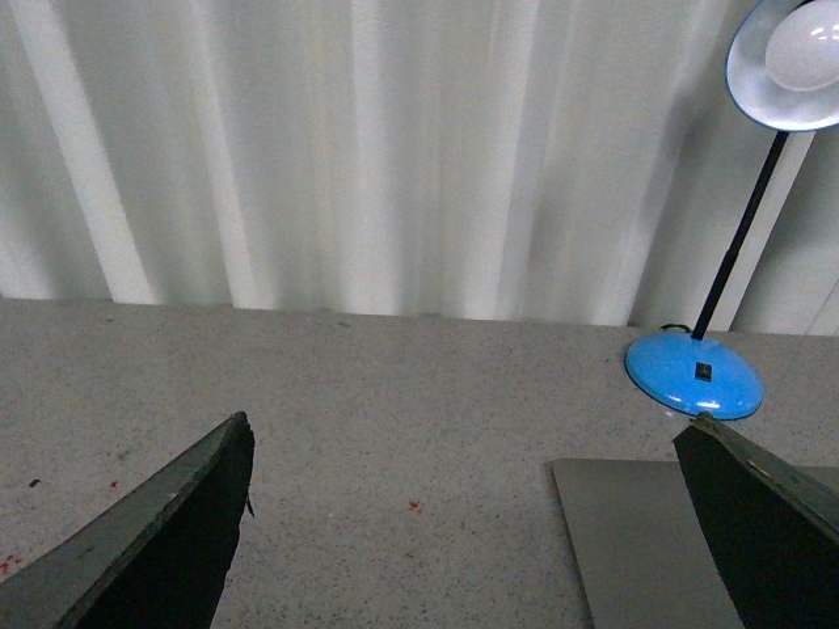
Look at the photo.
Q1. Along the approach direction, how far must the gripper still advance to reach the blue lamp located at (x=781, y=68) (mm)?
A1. 346 mm

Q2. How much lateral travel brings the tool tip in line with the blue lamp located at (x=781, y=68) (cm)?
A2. right: 25.9 cm

